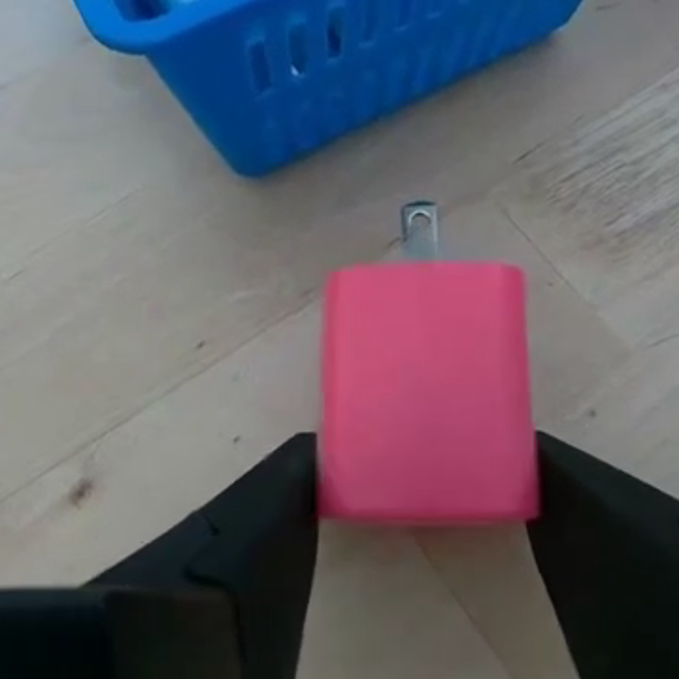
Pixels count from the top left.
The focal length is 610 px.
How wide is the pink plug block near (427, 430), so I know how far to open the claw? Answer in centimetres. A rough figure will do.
3 cm
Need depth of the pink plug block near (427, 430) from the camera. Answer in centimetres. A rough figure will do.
9 cm
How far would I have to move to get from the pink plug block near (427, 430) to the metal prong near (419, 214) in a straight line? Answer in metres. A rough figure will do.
0.06 m
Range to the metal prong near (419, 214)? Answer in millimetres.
132 mm
